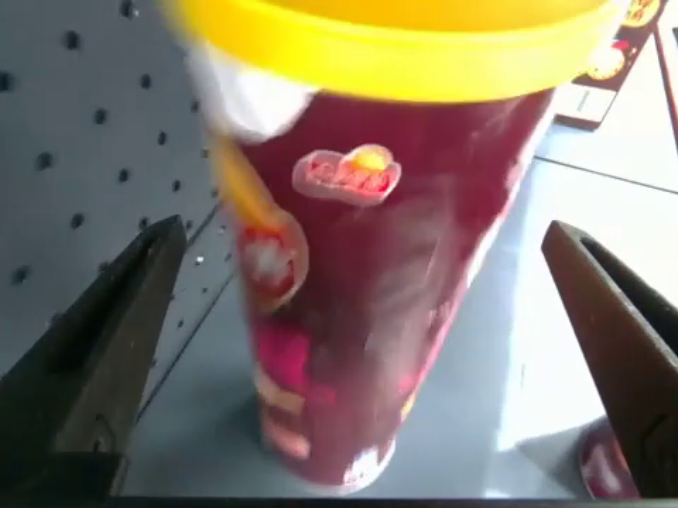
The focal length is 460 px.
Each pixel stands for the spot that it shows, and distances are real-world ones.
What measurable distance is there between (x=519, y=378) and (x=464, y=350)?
3.0 centimetres

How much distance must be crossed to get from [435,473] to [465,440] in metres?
0.022

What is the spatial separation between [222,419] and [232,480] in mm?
26

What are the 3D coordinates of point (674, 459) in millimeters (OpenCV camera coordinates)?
(56, 35, 77)

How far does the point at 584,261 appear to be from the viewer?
10.7cm

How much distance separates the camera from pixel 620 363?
0.302 feet

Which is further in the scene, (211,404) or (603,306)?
(211,404)

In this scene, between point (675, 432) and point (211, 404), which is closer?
point (675, 432)

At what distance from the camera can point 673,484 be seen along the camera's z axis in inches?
3.05

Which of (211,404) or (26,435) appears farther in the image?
(211,404)

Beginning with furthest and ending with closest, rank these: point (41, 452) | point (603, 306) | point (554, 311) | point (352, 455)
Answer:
point (554, 311) → point (352, 455) → point (603, 306) → point (41, 452)

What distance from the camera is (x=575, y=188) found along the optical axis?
33.8 centimetres

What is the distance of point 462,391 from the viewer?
0.736 ft

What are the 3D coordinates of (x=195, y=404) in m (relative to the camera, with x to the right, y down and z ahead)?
(-0.065, 0.069, 0.207)

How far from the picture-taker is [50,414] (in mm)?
66

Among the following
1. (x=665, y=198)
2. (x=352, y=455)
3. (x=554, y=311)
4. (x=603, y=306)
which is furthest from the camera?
(x=665, y=198)

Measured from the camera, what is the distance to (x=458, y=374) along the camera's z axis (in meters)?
0.230

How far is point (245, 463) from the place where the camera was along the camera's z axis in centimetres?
19.2

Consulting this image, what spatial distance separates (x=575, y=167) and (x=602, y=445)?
22.2cm

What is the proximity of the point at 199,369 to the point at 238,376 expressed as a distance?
0.73 inches

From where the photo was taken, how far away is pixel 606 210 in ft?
1.061

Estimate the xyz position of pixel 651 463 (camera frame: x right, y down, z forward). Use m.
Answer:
(0.056, 0.038, 0.083)

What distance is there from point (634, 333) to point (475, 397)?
0.146m
